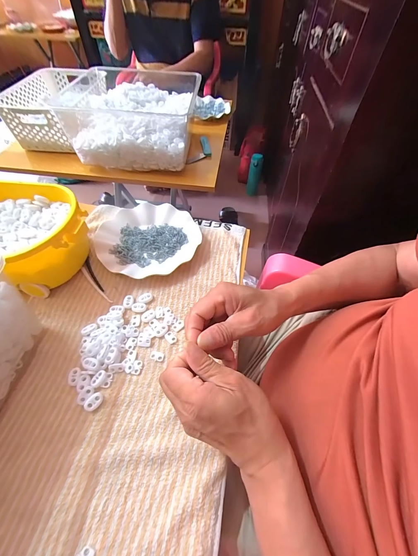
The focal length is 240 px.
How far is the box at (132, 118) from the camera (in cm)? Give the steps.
Edge pixels: (47, 102), (195, 101)
True size: about 41.0 cm
Apparent size = sqrt((195 - 47)^2 + (102 - 101)^2) = 148 px
Distance from the camera = focal length * true size / apparent size = 240 * 41.0 / 148 = 66.5 cm
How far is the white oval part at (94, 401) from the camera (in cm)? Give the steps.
Edge pixels: (84, 409), (102, 394)
True size: about 2.8 cm
Apparent size = sqrt((102 - 84)^2 + (409 - 394)^2) = 23 px
Distance from the camera = focal length * true size / apparent size = 240 * 2.8 / 23 = 29.2 cm
